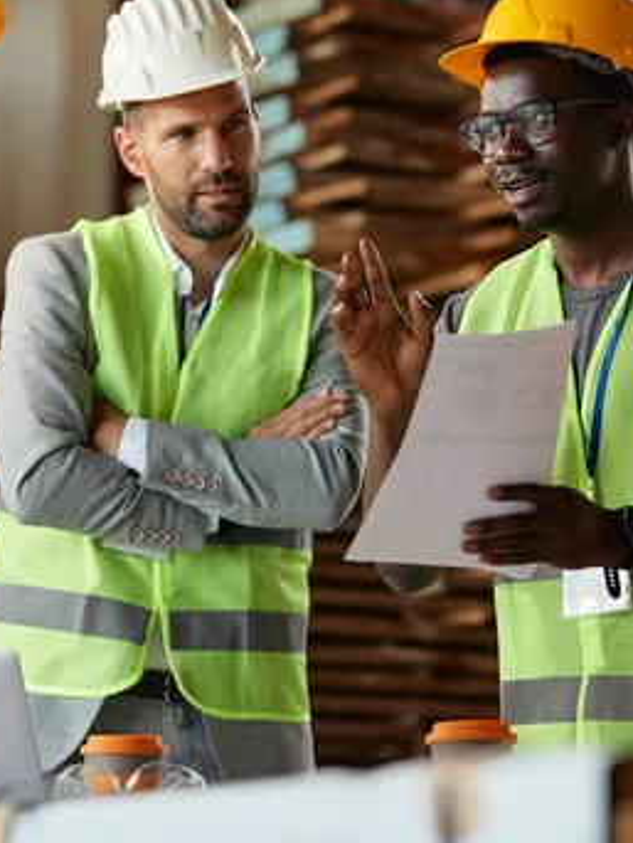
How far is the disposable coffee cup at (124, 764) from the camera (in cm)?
368.9
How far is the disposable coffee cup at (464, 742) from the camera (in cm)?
342.8
